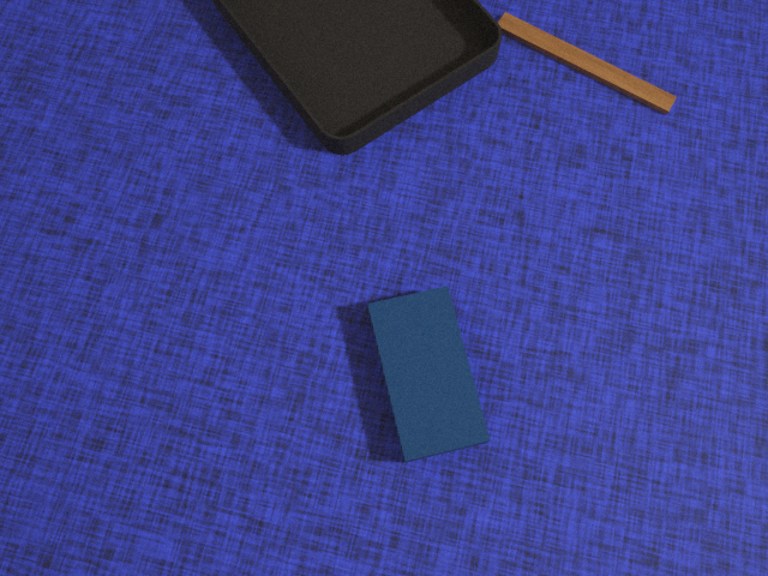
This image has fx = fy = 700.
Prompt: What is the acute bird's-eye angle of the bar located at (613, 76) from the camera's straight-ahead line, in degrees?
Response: 59 deg

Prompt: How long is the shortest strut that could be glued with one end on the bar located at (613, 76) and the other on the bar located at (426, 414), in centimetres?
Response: 13 cm

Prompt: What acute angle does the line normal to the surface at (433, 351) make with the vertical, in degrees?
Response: 0 deg

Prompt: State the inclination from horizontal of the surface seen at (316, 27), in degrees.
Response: 0 deg

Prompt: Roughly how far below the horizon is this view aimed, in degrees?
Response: 72 deg

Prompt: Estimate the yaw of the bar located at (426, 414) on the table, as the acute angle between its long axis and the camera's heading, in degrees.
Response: 14 deg

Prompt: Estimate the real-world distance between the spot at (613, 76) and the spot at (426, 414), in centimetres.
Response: 19 cm

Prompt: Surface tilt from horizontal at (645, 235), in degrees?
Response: 0 deg

